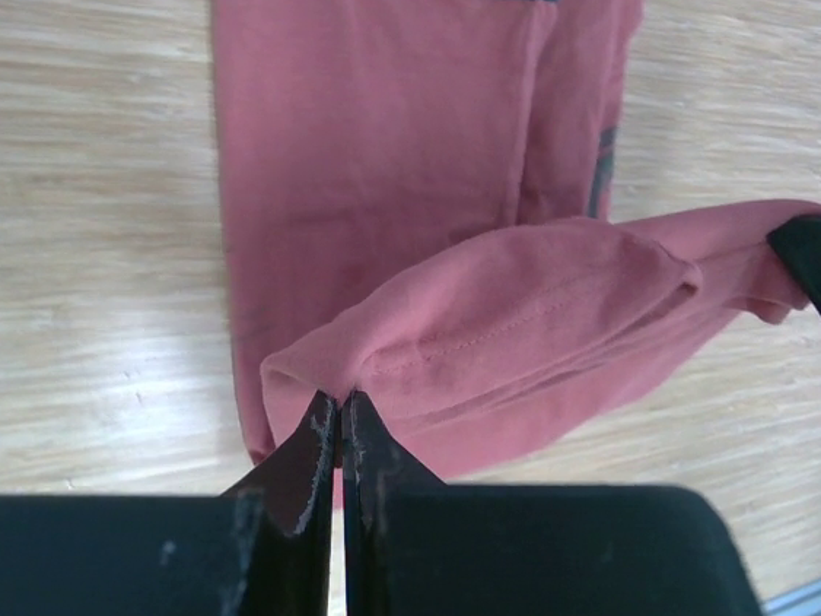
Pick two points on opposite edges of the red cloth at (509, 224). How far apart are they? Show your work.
Physical size ≈ 21.7 cm
Opposite edges: (225, 224), (780, 224)
Size in the image = 780 - 225 = 555 px
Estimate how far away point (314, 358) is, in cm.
15.6
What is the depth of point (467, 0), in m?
0.257
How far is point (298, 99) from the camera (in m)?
0.243
